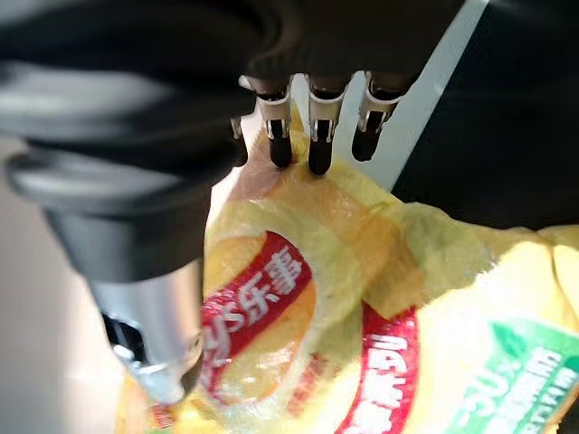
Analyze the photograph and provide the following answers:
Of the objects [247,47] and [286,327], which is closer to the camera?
[247,47]

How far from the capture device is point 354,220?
0.14 metres

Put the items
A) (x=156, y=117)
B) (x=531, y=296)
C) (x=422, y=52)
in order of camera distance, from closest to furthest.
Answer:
(x=156, y=117)
(x=422, y=52)
(x=531, y=296)

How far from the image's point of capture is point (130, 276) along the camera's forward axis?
6.2 cm

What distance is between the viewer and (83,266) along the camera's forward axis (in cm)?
6.1

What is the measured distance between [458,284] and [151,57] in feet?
0.44

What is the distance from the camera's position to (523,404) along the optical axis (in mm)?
109

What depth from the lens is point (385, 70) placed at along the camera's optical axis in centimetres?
7.7

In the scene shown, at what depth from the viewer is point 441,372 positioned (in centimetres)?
11.4

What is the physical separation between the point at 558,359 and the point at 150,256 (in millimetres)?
147

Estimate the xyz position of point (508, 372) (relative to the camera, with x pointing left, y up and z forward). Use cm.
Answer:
(-9.0, -5.5, 11.0)

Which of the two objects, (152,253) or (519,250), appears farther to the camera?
(519,250)

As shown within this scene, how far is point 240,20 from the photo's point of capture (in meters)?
0.05

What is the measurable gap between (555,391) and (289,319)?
10.5 cm

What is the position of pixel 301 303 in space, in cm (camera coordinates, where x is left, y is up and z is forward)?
(-1.2, -3.2, 12.7)

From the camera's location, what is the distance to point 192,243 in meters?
0.07

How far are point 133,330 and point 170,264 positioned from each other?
0.81 inches

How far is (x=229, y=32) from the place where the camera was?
48 mm

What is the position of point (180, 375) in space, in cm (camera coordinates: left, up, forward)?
(2.8, -4.3, 8.4)

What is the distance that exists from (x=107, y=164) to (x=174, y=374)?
0.204ft

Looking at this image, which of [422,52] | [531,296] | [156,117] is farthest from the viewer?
[531,296]

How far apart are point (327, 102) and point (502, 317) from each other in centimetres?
11.3

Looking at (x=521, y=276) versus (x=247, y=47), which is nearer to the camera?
(x=247, y=47)
